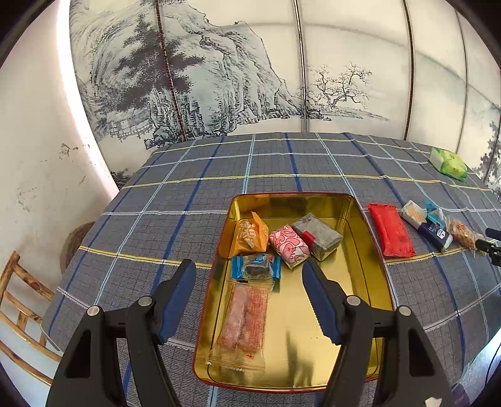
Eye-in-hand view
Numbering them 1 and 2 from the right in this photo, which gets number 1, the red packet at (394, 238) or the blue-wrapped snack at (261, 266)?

the red packet

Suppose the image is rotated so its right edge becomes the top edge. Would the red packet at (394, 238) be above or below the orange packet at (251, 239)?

above

